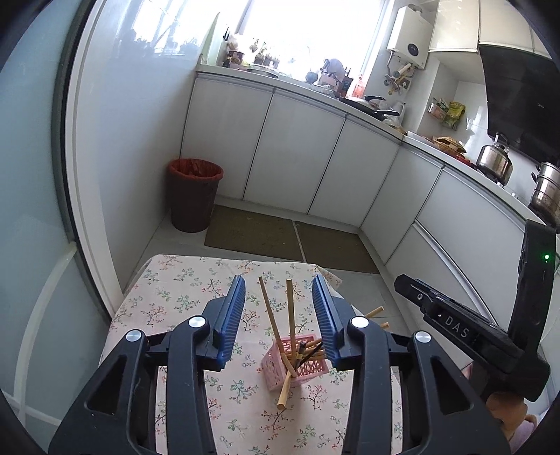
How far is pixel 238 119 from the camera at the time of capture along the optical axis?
964 millimetres

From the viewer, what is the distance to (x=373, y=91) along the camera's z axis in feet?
4.483

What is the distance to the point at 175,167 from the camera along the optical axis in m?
0.904

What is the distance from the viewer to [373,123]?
101.2cm

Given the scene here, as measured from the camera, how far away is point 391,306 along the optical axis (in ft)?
3.207

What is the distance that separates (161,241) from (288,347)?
0.804 meters

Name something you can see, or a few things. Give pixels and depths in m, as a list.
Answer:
- floral cloth (167,301): 0.395 m
- dark chopsticks (306,358): 0.300 m

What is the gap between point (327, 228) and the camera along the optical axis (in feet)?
4.680

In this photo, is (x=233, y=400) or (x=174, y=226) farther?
(x=174, y=226)

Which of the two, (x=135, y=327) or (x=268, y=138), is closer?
(x=135, y=327)

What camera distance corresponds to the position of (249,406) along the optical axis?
272mm

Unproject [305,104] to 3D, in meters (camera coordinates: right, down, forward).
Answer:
(0.124, -0.620, 0.948)

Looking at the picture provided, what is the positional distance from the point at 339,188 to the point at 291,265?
2.627ft

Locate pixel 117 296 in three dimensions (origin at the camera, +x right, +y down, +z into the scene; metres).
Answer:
(-0.355, 0.148, 0.355)

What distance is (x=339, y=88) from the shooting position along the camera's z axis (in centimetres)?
133.0

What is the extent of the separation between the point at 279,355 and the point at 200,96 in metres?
1.094

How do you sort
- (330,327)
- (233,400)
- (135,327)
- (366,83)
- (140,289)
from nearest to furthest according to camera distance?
(330,327) < (233,400) < (135,327) < (140,289) < (366,83)

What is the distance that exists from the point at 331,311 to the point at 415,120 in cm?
178.2
